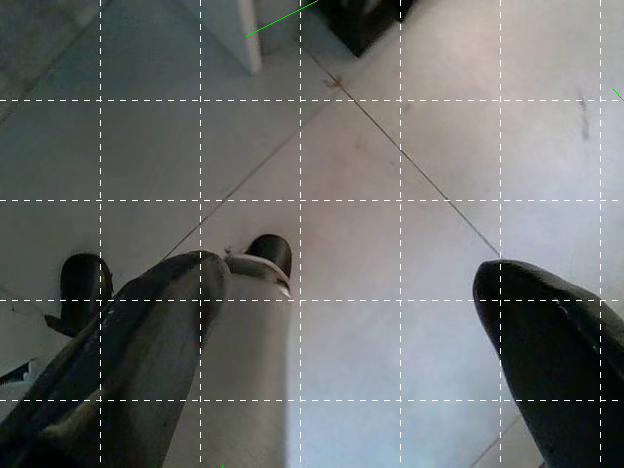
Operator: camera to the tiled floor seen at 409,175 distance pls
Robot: approx. 0.619 meters
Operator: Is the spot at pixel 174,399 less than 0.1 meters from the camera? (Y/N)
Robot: Y
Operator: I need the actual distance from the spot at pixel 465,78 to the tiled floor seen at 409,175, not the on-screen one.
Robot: approx. 0.181 meters
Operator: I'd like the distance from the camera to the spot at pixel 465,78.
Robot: approx. 0.620 meters
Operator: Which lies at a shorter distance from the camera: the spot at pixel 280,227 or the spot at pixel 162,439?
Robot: the spot at pixel 162,439
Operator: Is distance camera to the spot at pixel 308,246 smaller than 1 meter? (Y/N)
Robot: Y
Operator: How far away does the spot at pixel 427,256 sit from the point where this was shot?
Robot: approx. 0.625 meters
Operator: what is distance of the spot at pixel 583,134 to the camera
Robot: approx. 0.640 meters
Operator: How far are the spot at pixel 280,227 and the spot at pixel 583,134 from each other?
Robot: approx. 0.523 meters
